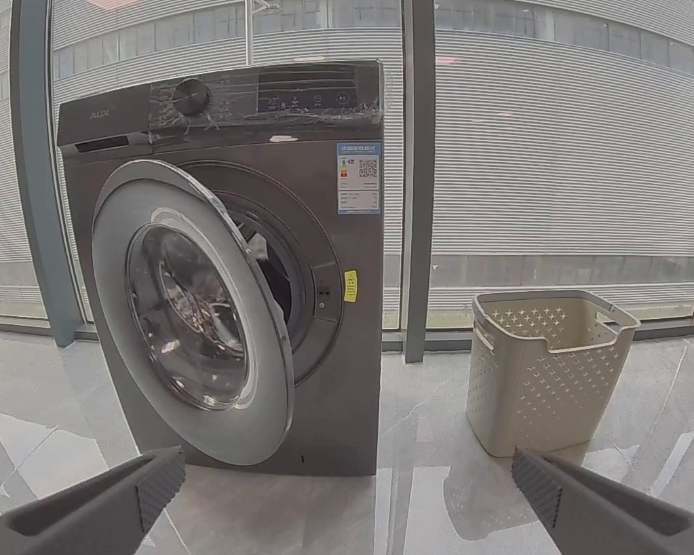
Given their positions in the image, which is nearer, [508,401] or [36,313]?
[508,401]

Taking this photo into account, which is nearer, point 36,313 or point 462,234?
point 462,234

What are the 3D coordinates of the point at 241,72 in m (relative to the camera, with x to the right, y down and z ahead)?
(-0.159, -0.313, 0.477)

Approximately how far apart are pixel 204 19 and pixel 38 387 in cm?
141.9

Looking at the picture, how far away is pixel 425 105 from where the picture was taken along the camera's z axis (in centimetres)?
93.9

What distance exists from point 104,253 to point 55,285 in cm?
105.0

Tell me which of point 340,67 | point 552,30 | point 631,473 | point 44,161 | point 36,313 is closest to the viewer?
point 340,67

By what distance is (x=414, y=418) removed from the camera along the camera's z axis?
934mm

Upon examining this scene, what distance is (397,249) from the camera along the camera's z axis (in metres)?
1.205

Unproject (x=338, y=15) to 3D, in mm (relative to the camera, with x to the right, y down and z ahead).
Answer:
(-25, -840, 968)

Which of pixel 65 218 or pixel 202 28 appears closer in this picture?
pixel 202 28

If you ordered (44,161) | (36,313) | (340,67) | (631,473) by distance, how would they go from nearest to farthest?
(340,67)
(631,473)
(44,161)
(36,313)

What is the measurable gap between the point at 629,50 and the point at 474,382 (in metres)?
1.277

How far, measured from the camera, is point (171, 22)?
38.28 inches

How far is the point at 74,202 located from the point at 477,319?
885 mm

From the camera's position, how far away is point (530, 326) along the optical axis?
89.8cm

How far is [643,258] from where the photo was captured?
116.5 cm

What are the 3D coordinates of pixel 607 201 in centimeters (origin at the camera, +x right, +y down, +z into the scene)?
(95.1, -27.6, 109.7)

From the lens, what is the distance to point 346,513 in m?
0.652

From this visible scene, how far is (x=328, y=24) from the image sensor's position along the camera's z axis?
0.979 m

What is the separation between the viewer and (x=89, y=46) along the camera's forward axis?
99.2 cm

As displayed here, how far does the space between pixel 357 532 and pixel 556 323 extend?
73.8 cm

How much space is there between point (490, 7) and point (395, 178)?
2.122 feet
